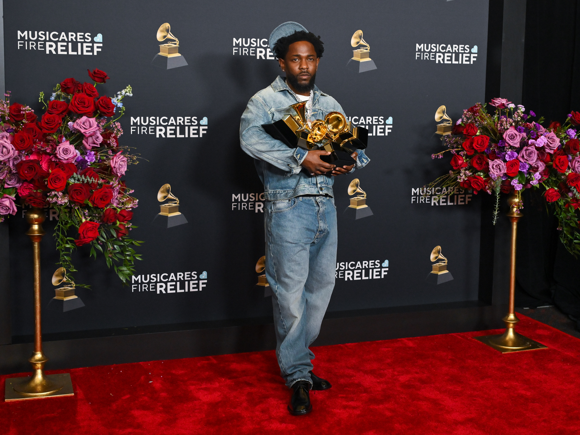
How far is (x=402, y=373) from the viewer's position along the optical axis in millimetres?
3239

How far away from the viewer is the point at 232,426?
2.61 m

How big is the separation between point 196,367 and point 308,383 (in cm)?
78

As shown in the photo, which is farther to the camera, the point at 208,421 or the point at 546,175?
the point at 546,175

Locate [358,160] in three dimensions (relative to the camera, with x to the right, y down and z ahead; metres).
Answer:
(0.35, -0.29, 2.93)

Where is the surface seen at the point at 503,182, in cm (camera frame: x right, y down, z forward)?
(132, -21, 359)

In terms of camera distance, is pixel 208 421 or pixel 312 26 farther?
pixel 312 26

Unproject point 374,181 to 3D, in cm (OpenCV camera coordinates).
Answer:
(57, -24, 389)

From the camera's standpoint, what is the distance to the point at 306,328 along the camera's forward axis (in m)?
2.98

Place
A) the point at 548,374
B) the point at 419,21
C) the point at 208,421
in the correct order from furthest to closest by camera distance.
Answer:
the point at 419,21, the point at 548,374, the point at 208,421

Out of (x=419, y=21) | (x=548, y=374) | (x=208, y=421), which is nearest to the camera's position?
(x=208, y=421)

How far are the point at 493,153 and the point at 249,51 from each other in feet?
5.27

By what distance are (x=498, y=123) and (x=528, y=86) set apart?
4.50 ft

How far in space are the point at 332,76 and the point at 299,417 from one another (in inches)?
82.3

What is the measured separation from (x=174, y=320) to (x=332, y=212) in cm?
134

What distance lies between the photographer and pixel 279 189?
2785 millimetres

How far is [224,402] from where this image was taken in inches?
112

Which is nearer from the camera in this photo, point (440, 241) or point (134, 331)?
point (134, 331)

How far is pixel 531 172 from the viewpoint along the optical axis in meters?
3.50

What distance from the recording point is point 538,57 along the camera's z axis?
180 inches

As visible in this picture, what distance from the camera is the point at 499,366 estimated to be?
3.39m

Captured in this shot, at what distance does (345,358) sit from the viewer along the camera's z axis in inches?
137

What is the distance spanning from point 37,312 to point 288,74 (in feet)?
5.76
